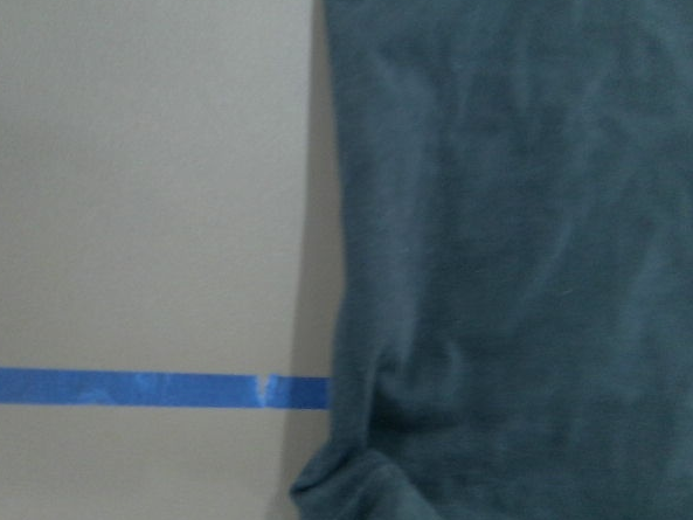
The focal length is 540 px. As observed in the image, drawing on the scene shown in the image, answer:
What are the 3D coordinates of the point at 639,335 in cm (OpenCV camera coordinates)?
(11.2, 2.9, 20.8)

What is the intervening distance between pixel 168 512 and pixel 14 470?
44 mm

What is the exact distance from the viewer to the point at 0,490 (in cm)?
14.7

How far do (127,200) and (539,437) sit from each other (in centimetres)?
15.9

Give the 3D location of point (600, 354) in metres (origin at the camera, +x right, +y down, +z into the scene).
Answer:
(0.094, 0.035, 0.202)

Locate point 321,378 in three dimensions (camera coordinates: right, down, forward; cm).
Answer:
(-0.8, 3.8, 17.5)

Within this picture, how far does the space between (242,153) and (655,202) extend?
0.162 metres

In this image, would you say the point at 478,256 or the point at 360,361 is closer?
the point at 360,361

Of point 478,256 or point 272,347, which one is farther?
point 478,256

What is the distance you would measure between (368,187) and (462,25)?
7.6 cm

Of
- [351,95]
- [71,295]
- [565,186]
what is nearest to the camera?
[71,295]

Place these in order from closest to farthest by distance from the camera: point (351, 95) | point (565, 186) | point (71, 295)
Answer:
point (71, 295)
point (351, 95)
point (565, 186)

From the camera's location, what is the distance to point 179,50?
17.5 centimetres

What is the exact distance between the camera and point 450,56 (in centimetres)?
20.1

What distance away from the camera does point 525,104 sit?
0.208m

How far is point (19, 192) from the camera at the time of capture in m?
0.158

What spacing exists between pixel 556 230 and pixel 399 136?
0.070 metres

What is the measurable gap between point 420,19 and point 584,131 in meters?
0.077

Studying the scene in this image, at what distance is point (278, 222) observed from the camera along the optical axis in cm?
17.7

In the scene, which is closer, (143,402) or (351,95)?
(143,402)

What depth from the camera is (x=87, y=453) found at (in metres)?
0.154

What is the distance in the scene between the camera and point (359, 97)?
7.33 inches

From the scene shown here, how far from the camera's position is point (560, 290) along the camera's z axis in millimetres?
201
